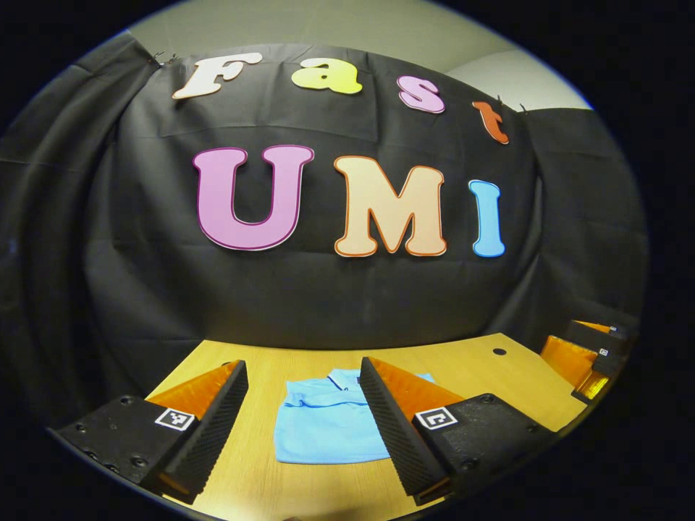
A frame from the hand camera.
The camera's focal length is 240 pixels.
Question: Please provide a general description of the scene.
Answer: A wide-angle view shows a gripper with black and orange fingers over a wooden table on which a blue garment rests. Behind the table hangs a black cloth decorated with large colourful letters that spell "Fast UMI".

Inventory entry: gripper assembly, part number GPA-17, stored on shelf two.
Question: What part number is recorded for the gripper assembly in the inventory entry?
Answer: The recorded part number is GPA-17.

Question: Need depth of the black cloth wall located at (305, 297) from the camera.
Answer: 583 mm.

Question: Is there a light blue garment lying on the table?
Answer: Yes, a light blue garment is lying on the table.

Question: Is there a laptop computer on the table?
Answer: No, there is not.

